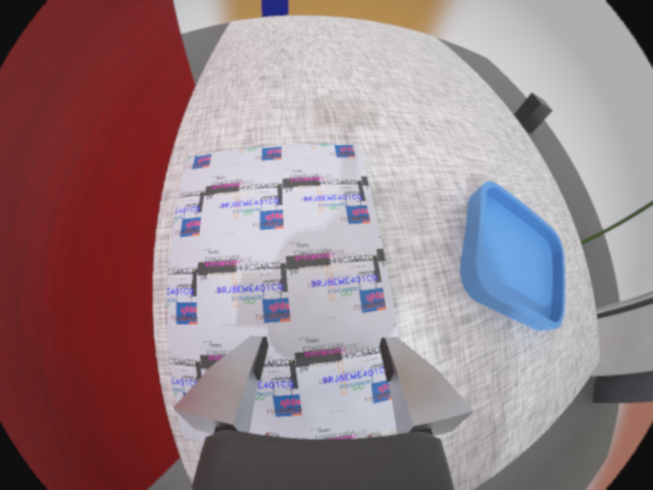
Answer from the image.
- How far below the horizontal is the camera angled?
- 69 degrees.
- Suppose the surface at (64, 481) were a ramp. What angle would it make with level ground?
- 90 degrees.
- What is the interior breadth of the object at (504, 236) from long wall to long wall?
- 12 cm.
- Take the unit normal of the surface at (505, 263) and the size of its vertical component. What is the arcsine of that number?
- 90 degrees.
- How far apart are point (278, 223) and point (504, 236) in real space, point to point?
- 23 cm.
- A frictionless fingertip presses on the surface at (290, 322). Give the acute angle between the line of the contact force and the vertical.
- 0 degrees.
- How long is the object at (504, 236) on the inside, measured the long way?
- 15 cm.
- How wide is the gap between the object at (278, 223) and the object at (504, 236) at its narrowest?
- 8 cm.
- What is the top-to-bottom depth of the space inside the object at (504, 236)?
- 2 cm.
